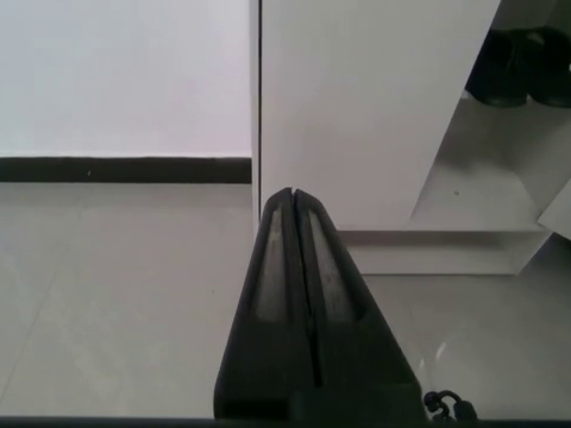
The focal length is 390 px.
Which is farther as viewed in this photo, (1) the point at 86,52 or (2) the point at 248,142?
(2) the point at 248,142

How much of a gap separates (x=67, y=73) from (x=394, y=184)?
0.626 metres

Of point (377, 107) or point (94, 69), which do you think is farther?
point (94, 69)

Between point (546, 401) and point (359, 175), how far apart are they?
471 millimetres

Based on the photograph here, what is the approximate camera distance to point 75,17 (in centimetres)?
63.4

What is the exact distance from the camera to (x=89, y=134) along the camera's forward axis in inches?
30.89

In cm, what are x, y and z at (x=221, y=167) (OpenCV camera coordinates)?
(-14.5, -10.5, 85.2)

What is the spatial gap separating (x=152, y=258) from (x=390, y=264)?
46.9 cm

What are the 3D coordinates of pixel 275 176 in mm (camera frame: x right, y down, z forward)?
(-17, -54, 555)

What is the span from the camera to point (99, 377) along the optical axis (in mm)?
585

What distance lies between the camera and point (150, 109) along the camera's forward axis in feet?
2.488

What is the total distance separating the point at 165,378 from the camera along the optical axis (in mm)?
593

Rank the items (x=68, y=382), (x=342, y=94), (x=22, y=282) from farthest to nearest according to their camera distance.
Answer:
(x=22, y=282), (x=68, y=382), (x=342, y=94)

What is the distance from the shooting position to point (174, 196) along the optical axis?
2.779 ft

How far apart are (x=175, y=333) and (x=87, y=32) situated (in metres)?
0.551

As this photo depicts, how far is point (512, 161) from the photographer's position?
0.748 meters

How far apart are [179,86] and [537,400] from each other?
0.820 metres

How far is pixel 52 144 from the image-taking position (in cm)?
79.3

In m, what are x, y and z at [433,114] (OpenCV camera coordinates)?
(0.187, -0.126, 0.499)

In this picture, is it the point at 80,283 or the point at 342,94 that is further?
the point at 80,283

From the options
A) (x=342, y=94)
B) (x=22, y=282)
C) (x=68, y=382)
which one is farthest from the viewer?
(x=22, y=282)

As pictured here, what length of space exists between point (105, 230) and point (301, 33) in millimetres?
581

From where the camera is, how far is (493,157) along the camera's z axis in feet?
2.527
